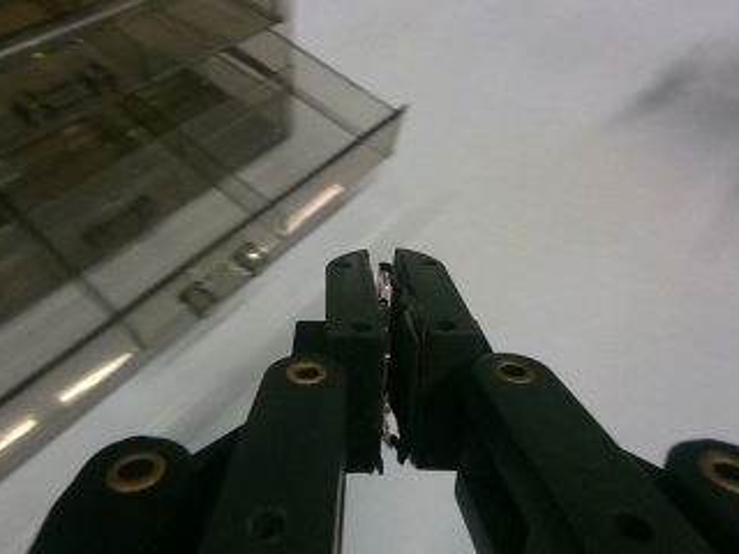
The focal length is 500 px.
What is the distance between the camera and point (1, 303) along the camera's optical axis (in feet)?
0.656

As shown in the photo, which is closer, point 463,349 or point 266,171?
point 463,349

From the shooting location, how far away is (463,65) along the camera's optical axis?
36.2 centimetres

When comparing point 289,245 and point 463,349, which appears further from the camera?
point 289,245

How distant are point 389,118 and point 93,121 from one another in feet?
0.394

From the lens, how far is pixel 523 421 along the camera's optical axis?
6.3 cm

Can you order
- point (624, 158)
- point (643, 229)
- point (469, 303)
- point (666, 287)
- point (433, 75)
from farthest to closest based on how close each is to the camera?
1. point (433, 75)
2. point (624, 158)
3. point (643, 229)
4. point (666, 287)
5. point (469, 303)

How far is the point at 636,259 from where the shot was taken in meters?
0.274

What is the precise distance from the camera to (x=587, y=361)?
23.4cm

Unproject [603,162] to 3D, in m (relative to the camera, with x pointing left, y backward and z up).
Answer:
(-0.142, -0.317, 0.070)

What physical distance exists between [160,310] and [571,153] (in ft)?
0.861

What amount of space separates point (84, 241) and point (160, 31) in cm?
9.3

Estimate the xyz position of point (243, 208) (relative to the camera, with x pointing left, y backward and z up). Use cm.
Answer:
(6.7, -26.1, 3.6)

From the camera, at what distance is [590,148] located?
12.73 inches

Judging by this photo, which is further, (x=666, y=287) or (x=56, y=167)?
(x=666, y=287)

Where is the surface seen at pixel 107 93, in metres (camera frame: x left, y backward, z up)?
(0.101, -0.184, 0.070)

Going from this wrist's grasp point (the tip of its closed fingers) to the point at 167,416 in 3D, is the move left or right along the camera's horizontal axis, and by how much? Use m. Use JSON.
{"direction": "left", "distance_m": 0.082}

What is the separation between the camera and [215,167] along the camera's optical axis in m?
0.255

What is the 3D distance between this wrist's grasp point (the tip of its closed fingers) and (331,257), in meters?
0.139

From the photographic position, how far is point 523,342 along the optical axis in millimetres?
235

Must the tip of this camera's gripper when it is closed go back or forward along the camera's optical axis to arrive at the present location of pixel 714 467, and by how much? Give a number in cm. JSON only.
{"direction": "back", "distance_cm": 5.2}

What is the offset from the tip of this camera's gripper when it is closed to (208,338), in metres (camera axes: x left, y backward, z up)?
(0.072, -0.103, -0.019)

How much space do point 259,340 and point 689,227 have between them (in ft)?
0.803

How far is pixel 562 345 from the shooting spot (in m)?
0.237

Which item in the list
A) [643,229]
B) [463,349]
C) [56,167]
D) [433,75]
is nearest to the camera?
[463,349]

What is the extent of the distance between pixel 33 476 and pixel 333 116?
0.200 meters

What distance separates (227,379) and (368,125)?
0.132 m
